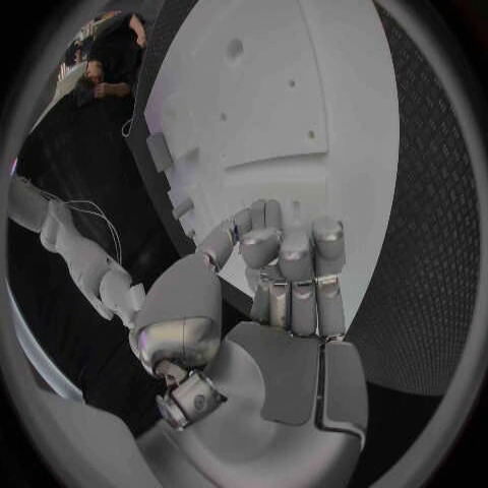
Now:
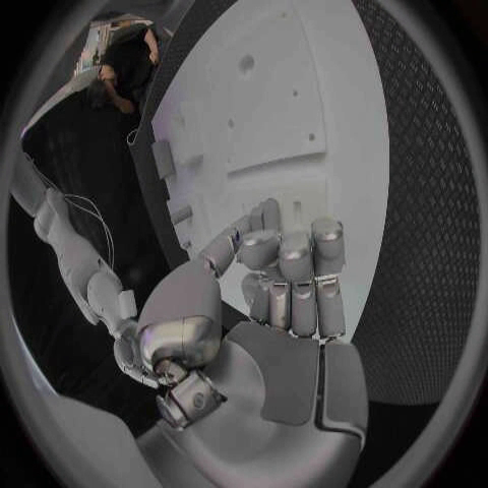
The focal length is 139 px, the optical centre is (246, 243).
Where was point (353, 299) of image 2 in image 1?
[352, 293]
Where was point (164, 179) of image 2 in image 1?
[163, 171]
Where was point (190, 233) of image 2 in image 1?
[193, 223]
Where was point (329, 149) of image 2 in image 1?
[331, 149]
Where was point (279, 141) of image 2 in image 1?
[276, 138]
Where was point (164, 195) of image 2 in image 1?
[164, 186]
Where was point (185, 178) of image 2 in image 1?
[183, 170]
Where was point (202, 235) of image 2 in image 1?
[205, 225]
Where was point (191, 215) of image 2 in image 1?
[193, 207]
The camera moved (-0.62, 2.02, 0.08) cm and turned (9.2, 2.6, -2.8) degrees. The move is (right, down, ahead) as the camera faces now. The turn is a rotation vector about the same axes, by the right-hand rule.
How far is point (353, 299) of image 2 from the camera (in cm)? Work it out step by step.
Match in image 1: (352, 293)
Lens distortion: too large to triangulate
Estimated depth ~ 11.4 cm
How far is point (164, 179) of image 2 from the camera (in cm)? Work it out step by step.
Match in image 1: (163, 171)
Lens distortion: too large to triangulate
Estimated depth ~ 28.0 cm
